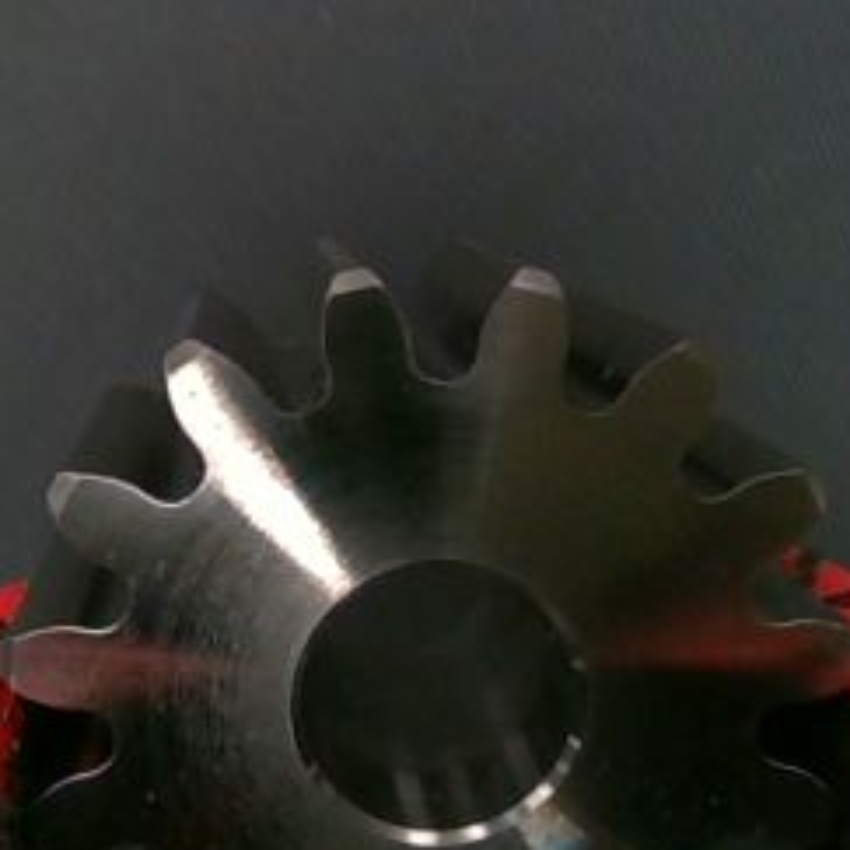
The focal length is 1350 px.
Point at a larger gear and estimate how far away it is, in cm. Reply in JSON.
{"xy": [442, 683], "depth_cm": 7.6}
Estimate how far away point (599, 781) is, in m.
0.076
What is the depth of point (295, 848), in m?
0.075
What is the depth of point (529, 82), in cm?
15.5
